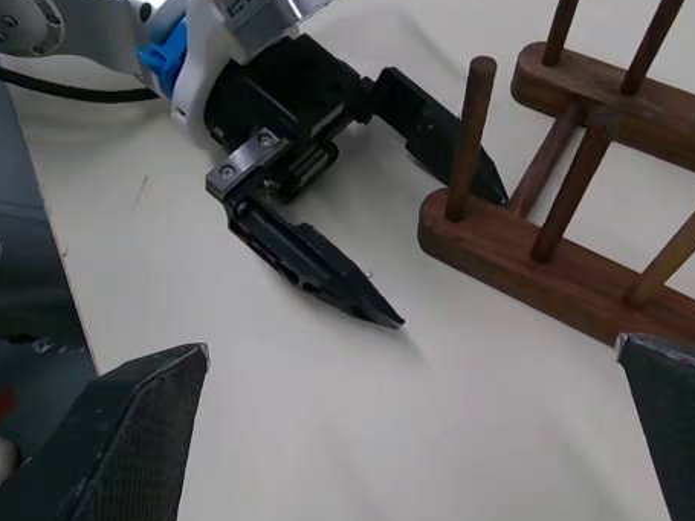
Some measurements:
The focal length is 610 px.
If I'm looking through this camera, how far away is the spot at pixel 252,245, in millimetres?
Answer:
238 mm
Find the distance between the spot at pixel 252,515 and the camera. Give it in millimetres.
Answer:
206 mm
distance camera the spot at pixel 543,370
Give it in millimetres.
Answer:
226 mm
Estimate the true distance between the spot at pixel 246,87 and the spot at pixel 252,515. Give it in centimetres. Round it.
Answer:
16 cm
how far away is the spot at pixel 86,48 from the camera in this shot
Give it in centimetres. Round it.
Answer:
26 cm
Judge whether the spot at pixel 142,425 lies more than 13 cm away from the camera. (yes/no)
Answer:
no
